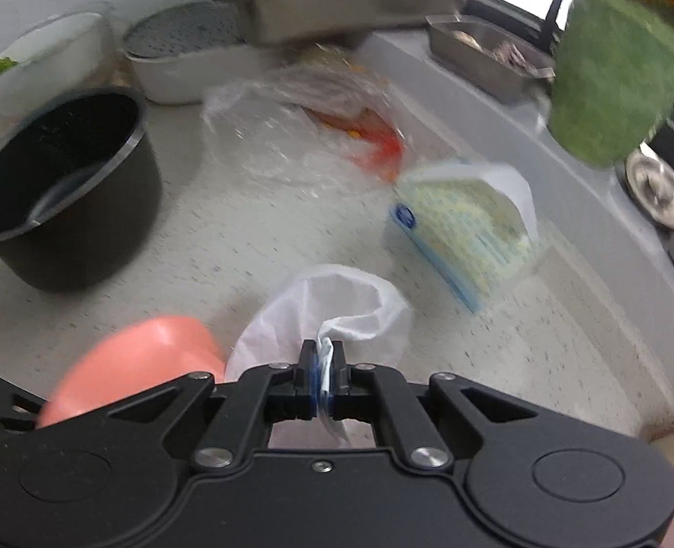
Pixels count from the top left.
Point (371,84) further away than point (570,64)?
[A] No [B] Yes
B
Judging from the image, how far is point (371,84) from point (422,348)?
[A] 16.6 inches [B] 10.6 inches
B
depth from camera for point (371,258)
[A] 12.7 inches [B] 49.7 inches [C] 25.1 inches [D] 98.3 inches
A
